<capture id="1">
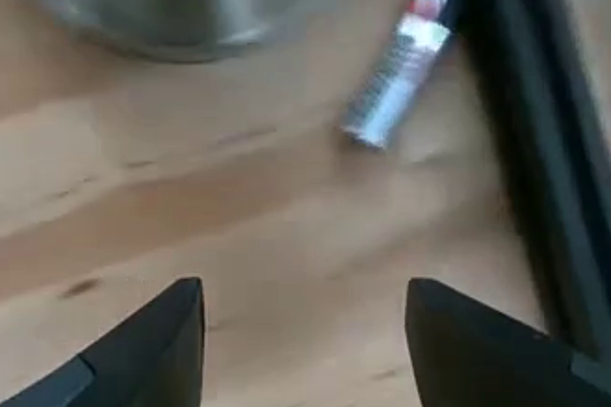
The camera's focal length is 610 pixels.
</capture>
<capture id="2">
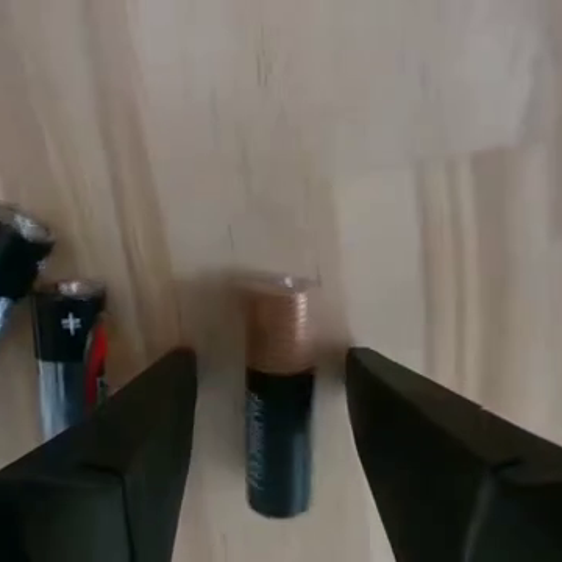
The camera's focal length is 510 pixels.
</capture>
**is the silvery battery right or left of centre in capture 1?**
right

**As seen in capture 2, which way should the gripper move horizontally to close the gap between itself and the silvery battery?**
left

